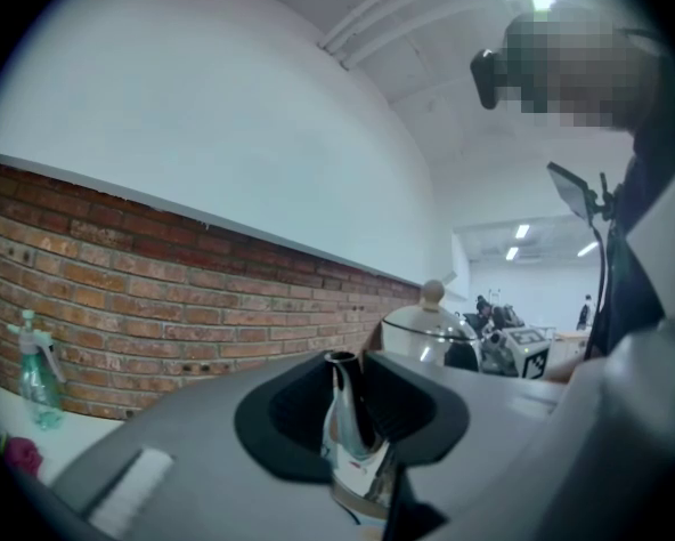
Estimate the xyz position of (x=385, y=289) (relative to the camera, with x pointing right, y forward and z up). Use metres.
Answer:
(0.348, 1.208, -0.135)

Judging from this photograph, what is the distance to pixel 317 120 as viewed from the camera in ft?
1.970

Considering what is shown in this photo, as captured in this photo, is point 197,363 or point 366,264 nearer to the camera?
point 197,363

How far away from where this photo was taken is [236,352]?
0.500 meters

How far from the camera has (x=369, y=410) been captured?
9.5cm

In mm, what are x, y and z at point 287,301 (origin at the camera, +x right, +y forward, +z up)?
(-194, 654, -122)

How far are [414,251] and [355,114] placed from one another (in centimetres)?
102.8

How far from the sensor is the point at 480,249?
16.358 feet

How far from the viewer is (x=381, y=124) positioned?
1029mm

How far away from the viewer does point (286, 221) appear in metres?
0.513

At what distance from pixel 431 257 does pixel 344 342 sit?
4.418ft

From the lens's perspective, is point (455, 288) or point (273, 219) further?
point (455, 288)

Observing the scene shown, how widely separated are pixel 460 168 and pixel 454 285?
2.347m

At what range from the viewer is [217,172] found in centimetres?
36.1

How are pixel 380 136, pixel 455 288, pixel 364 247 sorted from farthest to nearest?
pixel 455 288 > pixel 380 136 > pixel 364 247

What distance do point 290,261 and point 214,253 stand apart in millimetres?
274

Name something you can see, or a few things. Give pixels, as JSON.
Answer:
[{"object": "slim steel spout", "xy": [342, 422]}]

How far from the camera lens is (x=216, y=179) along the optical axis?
36.1 centimetres
